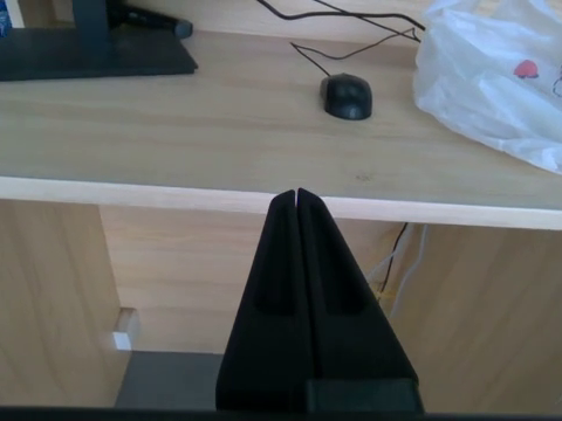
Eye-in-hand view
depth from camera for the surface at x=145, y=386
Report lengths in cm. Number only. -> 107.5
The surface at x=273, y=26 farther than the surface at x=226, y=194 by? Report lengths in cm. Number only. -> 40.2
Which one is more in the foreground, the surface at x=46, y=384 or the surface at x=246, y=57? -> surface at x=246, y=57
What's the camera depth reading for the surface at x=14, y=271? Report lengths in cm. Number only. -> 55.9
